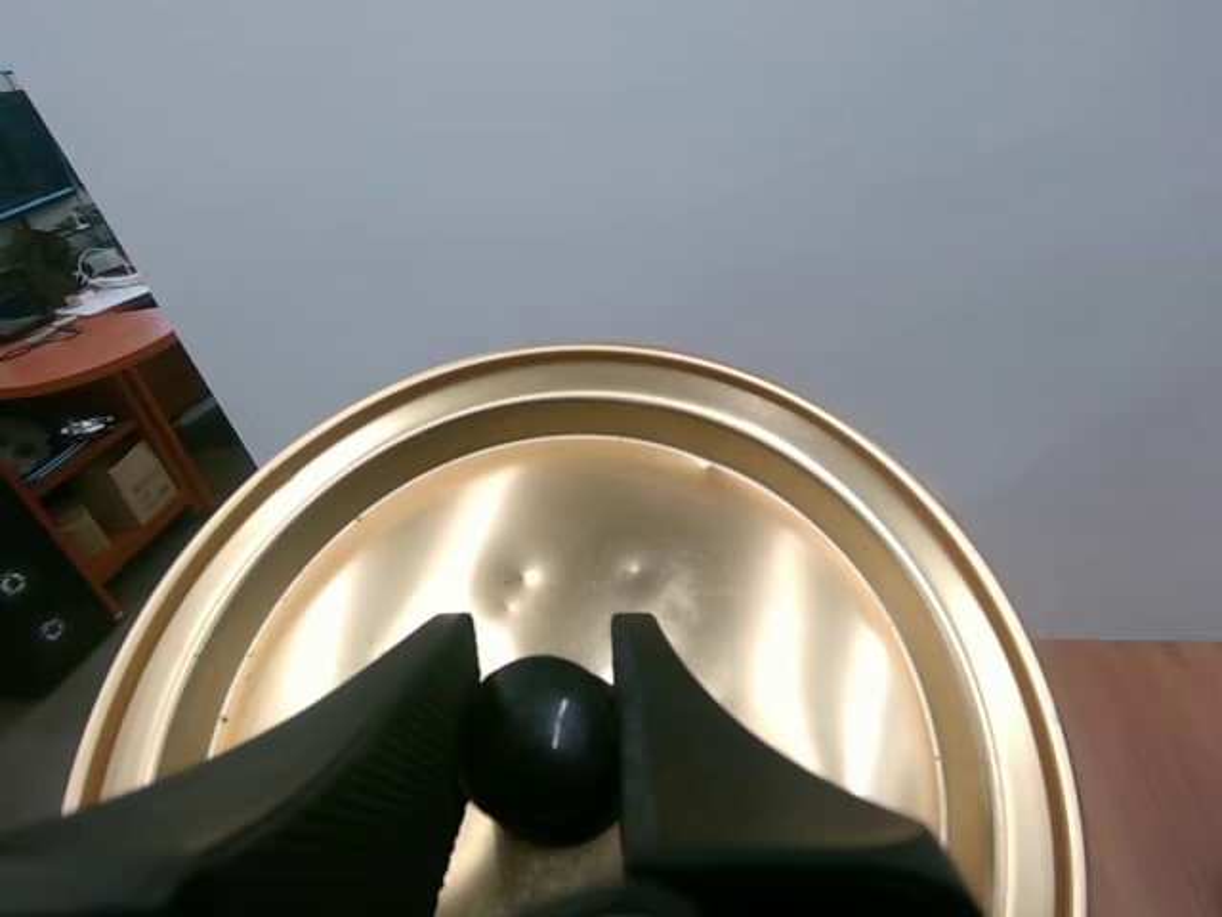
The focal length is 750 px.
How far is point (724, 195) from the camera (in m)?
0.403
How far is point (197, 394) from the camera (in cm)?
242.6
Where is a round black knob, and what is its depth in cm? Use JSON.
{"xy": [541, 726], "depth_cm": 10.9}
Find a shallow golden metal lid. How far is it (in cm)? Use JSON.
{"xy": [558, 488], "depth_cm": 16.7}
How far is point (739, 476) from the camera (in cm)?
16.3
